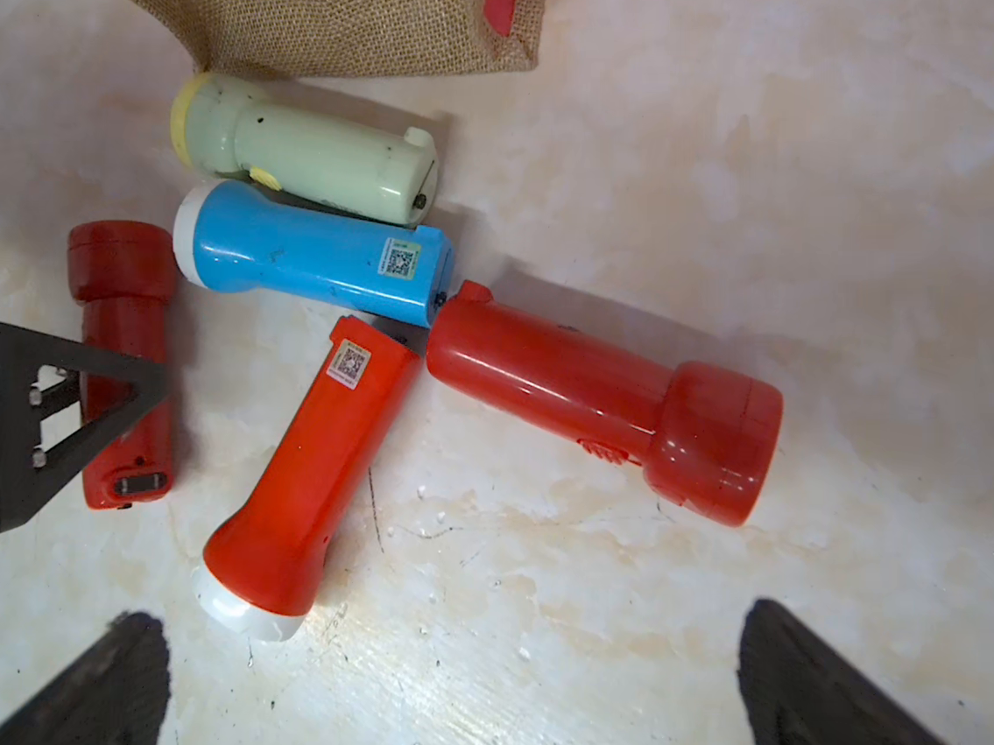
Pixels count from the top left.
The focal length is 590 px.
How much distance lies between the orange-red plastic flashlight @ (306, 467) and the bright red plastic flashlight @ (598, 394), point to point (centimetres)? roughly 11.5 cm
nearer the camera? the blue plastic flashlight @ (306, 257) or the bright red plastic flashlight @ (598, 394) It's the bright red plastic flashlight.
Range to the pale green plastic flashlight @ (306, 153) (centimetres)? It's 25.5 cm away.
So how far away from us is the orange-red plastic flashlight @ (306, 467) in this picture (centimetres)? The camera is 23.0 cm from the orange-red plastic flashlight @ (306, 467).
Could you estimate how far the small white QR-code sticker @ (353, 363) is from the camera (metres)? Around 0.236 m.
